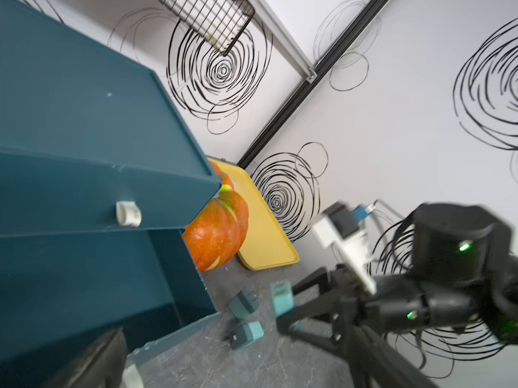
Say how far the tool tip is from the drawer at (42, 291).
[A] 0.219 m
[B] 0.466 m
A
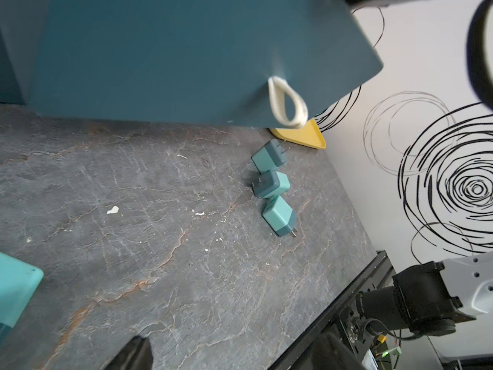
Say how far the tool tip is from the teal plug at (280, 216).
[A] 0.072 m
[B] 0.284 m
[C] 0.143 m
B
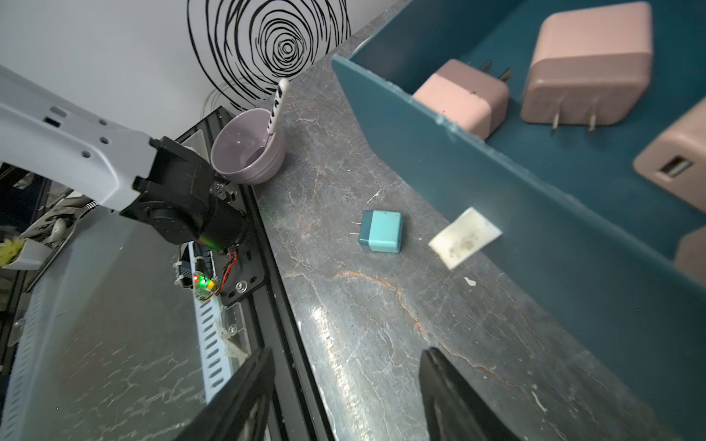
Say how far the tool tip is from the teal plug.
[A] 0.105 m
[B] 0.057 m
[C] 0.192 m
C
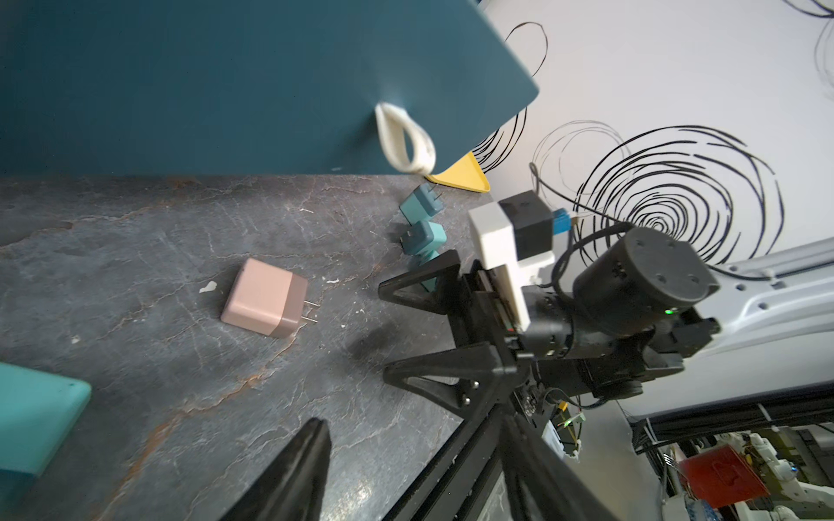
Say how far the tool tip is from the dusty pink cube-shaped plug at (265, 305).
[A] 0.036 m
[B] 0.071 m
[C] 0.142 m
[D] 0.283 m
C
